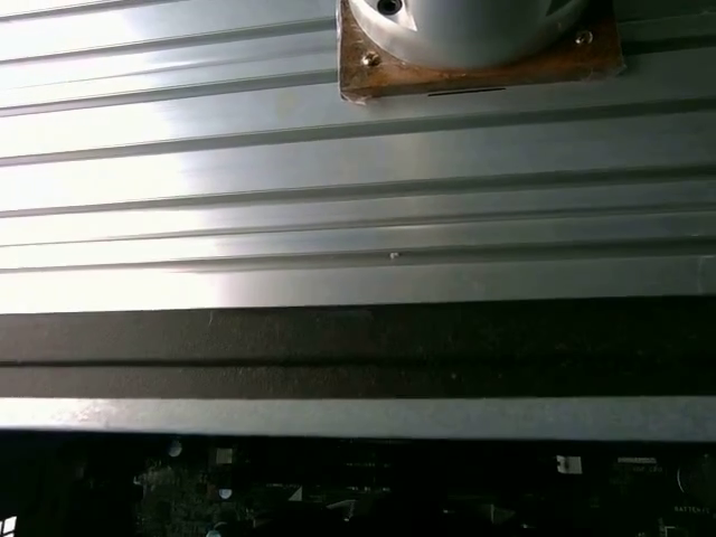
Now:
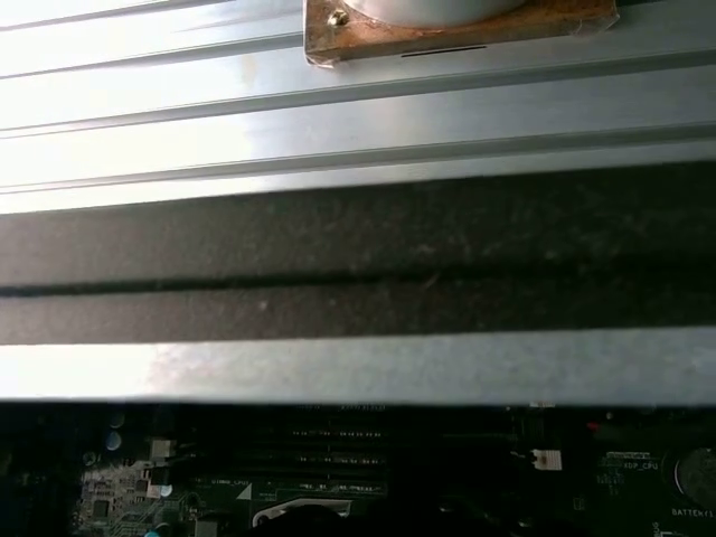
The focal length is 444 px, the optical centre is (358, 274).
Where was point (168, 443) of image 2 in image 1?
[230, 451]
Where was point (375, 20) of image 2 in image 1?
[404, 62]
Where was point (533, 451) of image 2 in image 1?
[556, 457]
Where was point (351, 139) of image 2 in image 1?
[382, 171]
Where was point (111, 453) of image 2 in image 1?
[172, 459]
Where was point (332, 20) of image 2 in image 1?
[365, 61]
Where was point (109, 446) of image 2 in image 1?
[170, 453]
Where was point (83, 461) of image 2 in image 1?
[145, 466]
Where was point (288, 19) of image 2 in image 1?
[322, 56]
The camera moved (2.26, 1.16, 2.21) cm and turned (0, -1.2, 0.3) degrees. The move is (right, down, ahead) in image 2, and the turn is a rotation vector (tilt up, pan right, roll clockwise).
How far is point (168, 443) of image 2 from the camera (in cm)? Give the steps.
Same point in image 1: (230, 451)
Lens distortion: small
Without the rotation = (230, 451) rotated by (0, 1.2, -0.3) degrees = (241, 451)
Shift in x = 241 - 168 = 73 px
Pixels from centre = 241 - 358 = -117 px
Depth = (focal length * move right - pixels from centre * move ahead) / shift = (444 * 2.26 - (-117) * 2.21) / 73 = (1003.44 - (-258.57)) / 73 = 1262.01 / 73 = 17.3 cm
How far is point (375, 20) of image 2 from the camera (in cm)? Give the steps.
Same point in image 1: (404, 62)
Lens distortion: small
Without the rotation = (404, 62) rotated by (0, 1.2, -0.3) degrees = (412, 61)
Shift in y = 61 - 20 = 41 px
Pixels from centre = 61 - 274 = -213 px
Depth = (focal length * move down - pixels from centre * move ahead) / shift = (444 * 1.16 - (-213) * 2.21) / 41 = (515.04 - (-470.73)) / 41 = 985.77 / 41 = 24.0 cm
